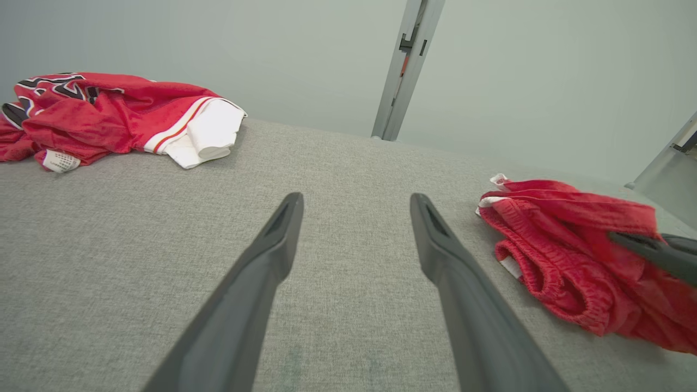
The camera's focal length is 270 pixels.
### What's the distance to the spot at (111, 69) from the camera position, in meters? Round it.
0.58 meters

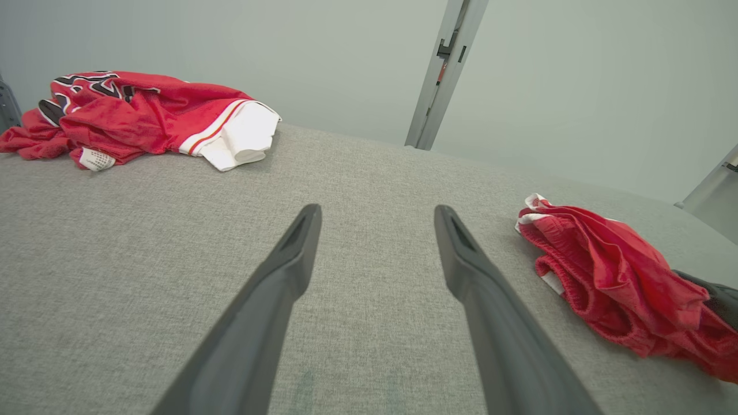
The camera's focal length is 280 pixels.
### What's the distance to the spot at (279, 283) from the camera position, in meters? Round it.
0.07 meters

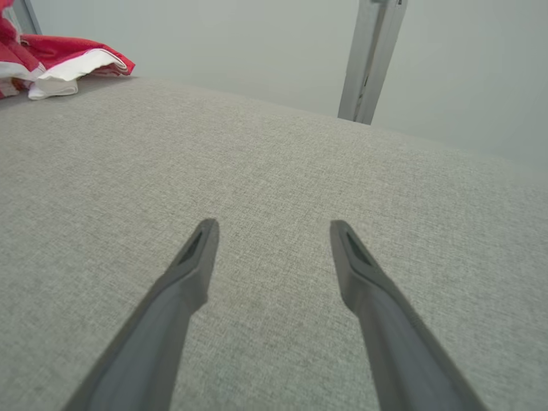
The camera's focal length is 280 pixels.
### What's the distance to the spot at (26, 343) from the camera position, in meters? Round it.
0.12 meters

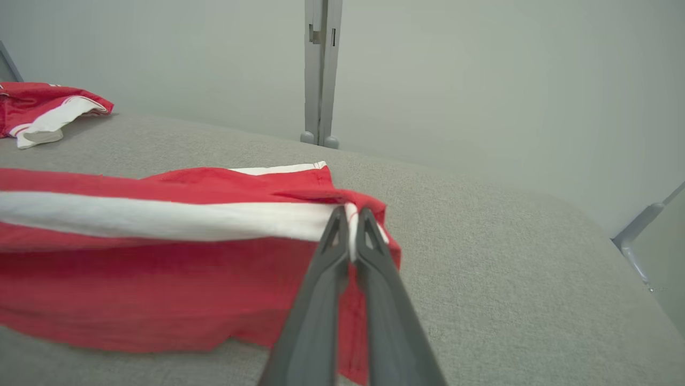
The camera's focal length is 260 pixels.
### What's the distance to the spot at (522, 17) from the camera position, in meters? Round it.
0.51 meters

